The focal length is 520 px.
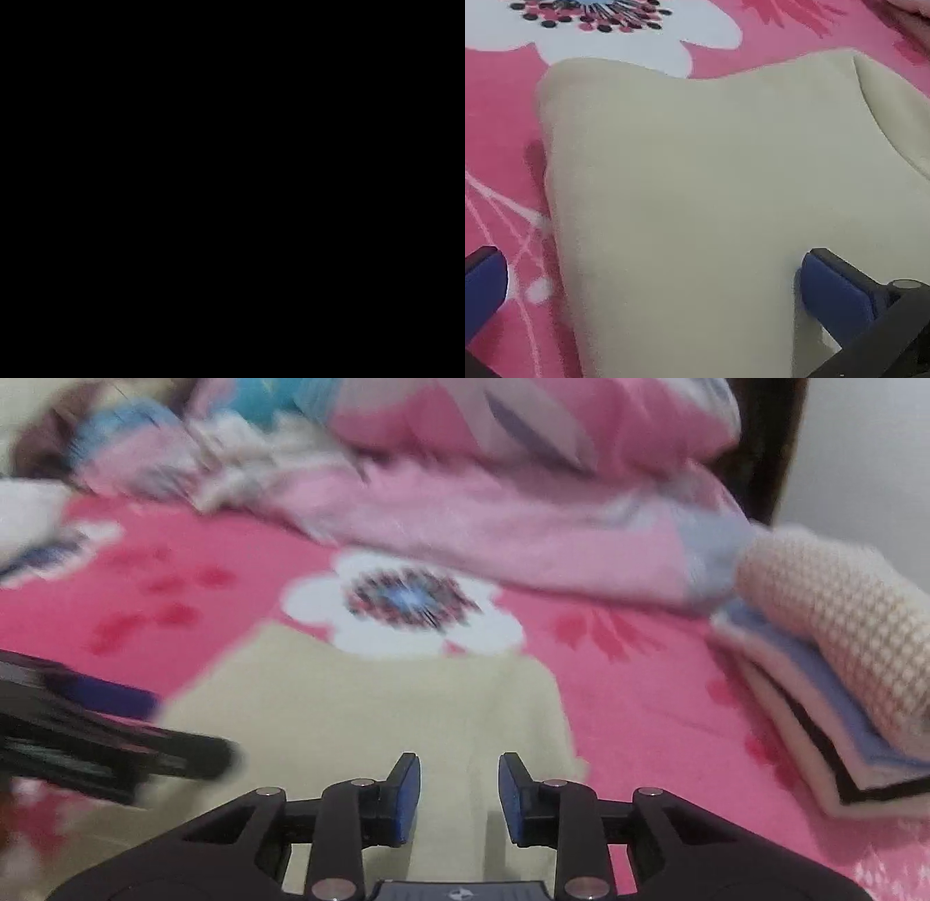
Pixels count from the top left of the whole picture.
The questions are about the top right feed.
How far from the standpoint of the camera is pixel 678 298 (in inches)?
5.35

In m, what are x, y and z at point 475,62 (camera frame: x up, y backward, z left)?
(0.071, -0.269, 0.126)

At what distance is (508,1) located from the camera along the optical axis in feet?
1.071

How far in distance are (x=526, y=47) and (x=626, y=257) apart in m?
0.203

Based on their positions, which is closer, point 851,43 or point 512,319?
point 512,319

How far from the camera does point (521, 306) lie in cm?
17.5

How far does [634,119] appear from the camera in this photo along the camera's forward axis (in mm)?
175

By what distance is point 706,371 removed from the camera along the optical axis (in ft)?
0.414

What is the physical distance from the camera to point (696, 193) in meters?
0.160

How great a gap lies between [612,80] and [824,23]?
13.45 inches

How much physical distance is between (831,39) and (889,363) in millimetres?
410

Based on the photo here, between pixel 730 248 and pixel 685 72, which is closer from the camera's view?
pixel 730 248

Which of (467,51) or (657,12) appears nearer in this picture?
(467,51)

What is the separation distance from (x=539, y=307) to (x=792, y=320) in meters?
0.090

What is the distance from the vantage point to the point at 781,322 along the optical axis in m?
0.139

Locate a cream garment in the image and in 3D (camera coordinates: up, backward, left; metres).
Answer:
[707,185], at (0.001, -0.163, -0.003)

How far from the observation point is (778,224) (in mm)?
160

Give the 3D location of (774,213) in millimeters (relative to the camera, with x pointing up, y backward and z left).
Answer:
(-8, -163, -24)
